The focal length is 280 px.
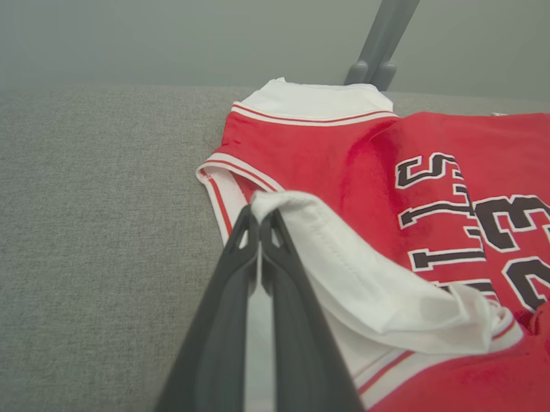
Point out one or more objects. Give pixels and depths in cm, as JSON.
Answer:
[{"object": "grey post", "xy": [380, 46], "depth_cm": 58.8}]

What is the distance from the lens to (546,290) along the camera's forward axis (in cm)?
19.2

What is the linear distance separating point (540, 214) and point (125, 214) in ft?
1.010

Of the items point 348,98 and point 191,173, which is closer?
point 191,173

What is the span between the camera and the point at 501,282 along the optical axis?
0.627 ft

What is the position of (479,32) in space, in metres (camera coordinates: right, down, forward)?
(0.428, -0.364, 0.592)

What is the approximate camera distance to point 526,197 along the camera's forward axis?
236 mm

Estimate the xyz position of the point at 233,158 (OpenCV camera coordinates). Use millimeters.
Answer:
(-30, -35, 202)

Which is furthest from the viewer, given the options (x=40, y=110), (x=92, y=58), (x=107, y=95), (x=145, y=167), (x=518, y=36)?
(x=518, y=36)

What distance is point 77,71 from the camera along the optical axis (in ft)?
1.654

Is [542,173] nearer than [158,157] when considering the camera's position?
No

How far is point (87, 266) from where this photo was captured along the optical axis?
0.156 m

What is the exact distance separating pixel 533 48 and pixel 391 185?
2.434 feet

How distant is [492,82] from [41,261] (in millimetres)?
941

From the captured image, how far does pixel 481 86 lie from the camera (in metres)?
0.717

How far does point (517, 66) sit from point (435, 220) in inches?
30.09

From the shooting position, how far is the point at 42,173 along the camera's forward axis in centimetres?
18.7

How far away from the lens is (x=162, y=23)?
46.7 centimetres
